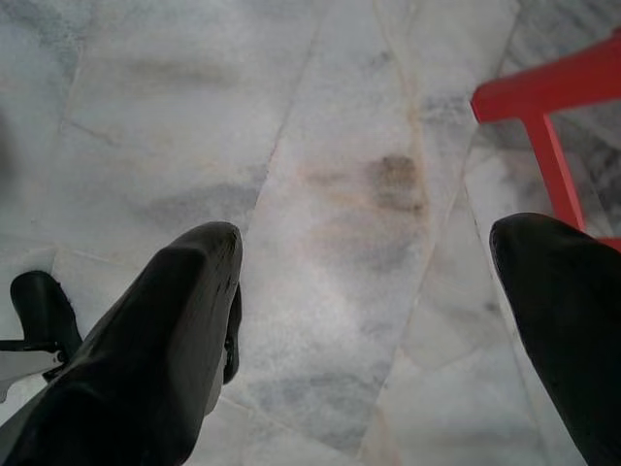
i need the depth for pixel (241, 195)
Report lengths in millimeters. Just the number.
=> 651
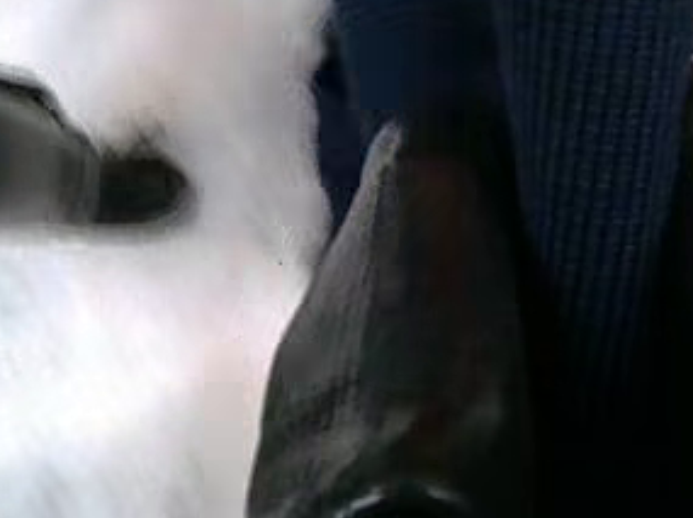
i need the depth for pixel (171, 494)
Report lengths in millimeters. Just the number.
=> 880
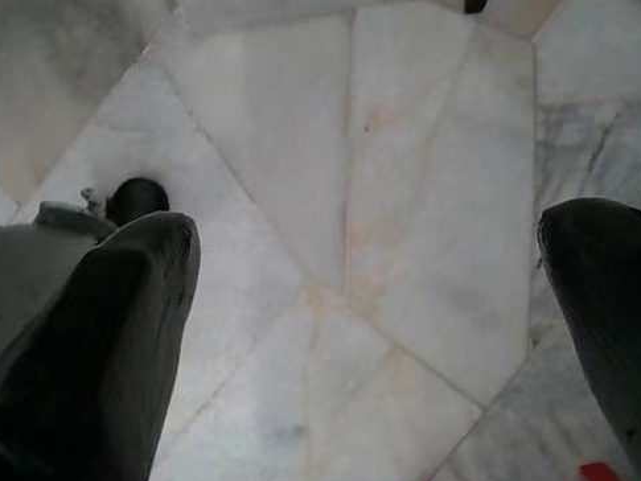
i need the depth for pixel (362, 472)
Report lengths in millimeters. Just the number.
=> 768
